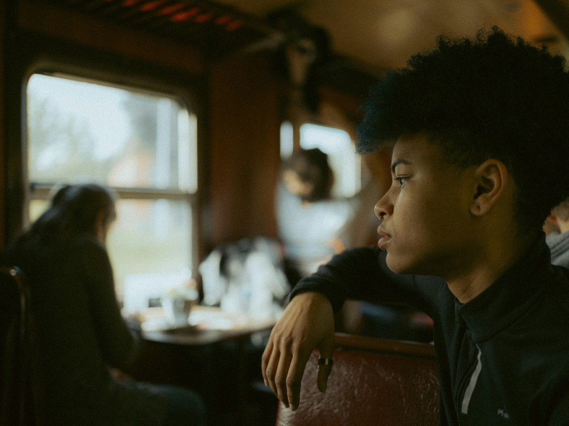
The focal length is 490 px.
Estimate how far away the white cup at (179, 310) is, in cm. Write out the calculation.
Opposite edges: (161, 301), (193, 301)
Actual size ≈ 16.1 cm
Size in the image = 193 - 161 = 32 px
Depth = focal length × actual size / size in the image = 490 × 16.1 / 32 = 246.5 cm
